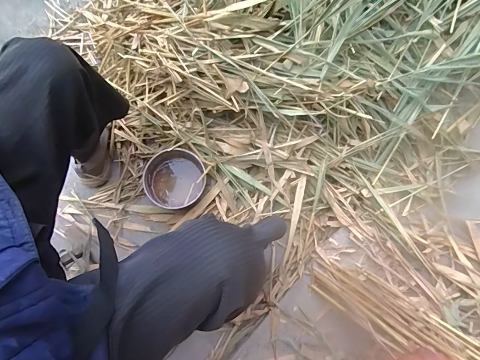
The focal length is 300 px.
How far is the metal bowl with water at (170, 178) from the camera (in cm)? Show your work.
Edges: (141, 179), (205, 178)
Physical size ≈ 17.6 cm
Size in pixels = sqrt((205 - 141)^2 + (179 - 178)^2) = 64 px
Distance = focal length * physical size / size in pixels = 300 * 17.6 / 64 = 82.5 cm
